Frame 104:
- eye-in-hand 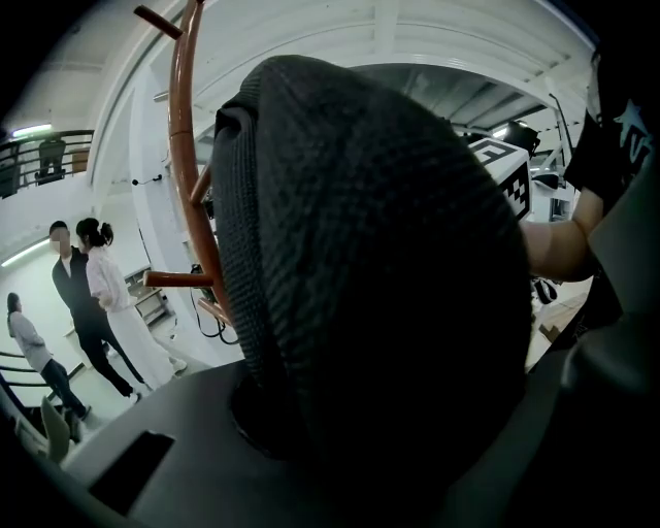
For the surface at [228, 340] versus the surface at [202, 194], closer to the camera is the surface at [202, 194].
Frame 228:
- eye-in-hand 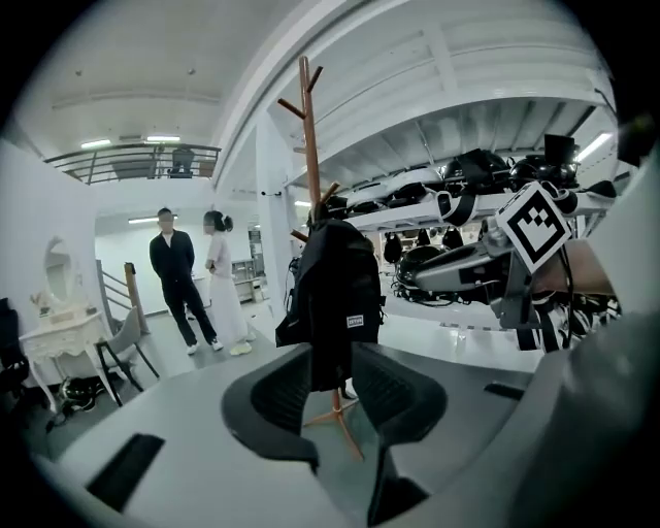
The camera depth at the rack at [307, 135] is 37.8 centimeters.
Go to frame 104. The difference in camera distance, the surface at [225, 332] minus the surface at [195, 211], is 62.9 centimeters.
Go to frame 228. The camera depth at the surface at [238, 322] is 144.7 centimeters.
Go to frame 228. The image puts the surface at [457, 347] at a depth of 77.2 centimeters.
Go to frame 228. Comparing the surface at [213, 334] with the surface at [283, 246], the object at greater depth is the surface at [213, 334].
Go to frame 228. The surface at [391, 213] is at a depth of 61.3 centimeters.
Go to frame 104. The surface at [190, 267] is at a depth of 67.2 centimeters.
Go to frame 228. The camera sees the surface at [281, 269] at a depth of 113.8 centimeters.
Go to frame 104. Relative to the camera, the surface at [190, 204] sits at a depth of 14.6 centimeters.
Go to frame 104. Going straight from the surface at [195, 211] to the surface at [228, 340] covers 93.1 centimeters.
